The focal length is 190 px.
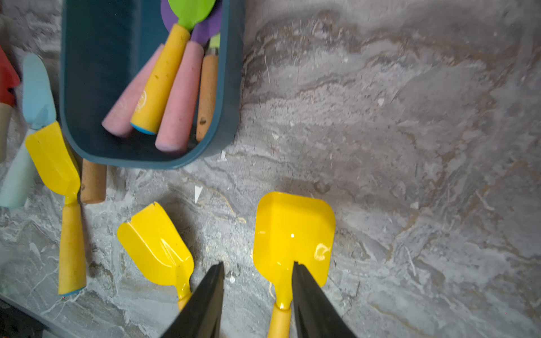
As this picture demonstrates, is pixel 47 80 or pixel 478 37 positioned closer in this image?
pixel 478 37

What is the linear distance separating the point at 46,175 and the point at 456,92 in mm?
468

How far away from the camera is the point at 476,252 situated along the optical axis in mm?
149

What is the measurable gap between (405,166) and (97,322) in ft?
1.345

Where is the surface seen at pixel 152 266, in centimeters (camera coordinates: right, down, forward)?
(-12.4, 10.8, 21.9)

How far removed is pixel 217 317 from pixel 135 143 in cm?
18.6

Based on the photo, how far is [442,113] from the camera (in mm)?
154

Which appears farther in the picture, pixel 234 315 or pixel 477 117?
pixel 234 315

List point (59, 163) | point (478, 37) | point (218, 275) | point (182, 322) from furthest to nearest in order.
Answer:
1. point (59, 163)
2. point (478, 37)
3. point (218, 275)
4. point (182, 322)

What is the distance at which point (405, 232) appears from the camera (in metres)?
0.162

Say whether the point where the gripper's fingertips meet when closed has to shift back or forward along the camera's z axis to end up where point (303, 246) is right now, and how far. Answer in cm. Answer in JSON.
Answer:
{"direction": "forward", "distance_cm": 7.7}

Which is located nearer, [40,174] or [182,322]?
[182,322]

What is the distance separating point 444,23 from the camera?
0.153 m

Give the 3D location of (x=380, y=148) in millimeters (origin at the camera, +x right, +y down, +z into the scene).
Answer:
(107, -15, 166)

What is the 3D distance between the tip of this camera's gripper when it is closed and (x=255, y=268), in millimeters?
114

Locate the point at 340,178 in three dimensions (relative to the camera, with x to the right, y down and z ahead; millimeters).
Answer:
(75, 11, 175)

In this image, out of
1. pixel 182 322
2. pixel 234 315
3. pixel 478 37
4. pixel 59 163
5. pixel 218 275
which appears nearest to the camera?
pixel 182 322

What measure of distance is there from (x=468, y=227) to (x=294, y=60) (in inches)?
7.76

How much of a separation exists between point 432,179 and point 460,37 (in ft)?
0.352

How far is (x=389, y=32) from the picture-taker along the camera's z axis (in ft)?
0.536

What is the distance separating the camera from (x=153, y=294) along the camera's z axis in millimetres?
232

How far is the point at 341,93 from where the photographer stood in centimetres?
17.4

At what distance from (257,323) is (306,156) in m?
0.169

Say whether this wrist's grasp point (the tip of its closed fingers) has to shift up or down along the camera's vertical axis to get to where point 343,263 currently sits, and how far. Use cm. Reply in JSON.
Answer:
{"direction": "down", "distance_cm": 3.3}

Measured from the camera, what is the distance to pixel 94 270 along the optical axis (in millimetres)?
258

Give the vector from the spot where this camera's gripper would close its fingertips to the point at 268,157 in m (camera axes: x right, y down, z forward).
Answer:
(0.009, -0.059, 0.097)

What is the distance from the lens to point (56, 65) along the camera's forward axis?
0.896ft
